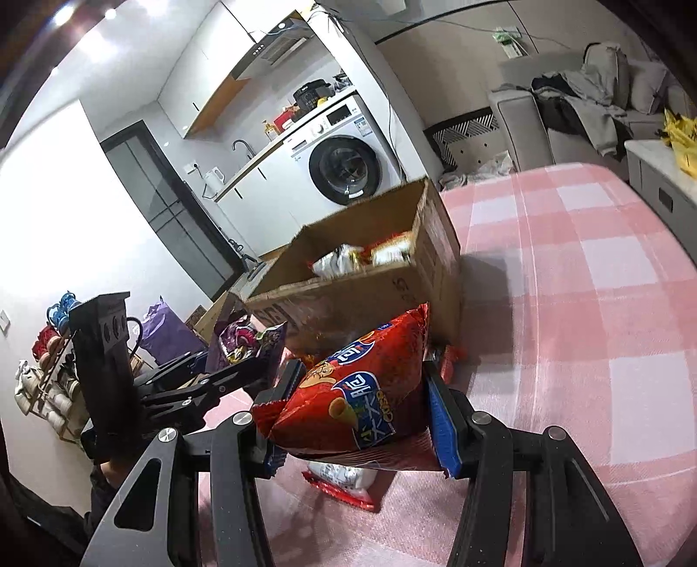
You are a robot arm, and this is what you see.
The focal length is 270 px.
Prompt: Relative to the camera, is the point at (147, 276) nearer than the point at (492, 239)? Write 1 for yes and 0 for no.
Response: 0

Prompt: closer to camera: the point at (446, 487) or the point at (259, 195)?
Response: the point at (446, 487)

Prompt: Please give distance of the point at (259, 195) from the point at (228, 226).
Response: roughly 70.8 cm

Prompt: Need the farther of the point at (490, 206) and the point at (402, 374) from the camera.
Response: the point at (490, 206)

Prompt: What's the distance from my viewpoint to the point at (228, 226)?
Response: roughly 277.4 cm

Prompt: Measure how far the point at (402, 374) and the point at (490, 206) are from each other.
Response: roughly 41.3 cm

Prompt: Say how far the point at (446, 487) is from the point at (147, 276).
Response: roughly 206.1 cm

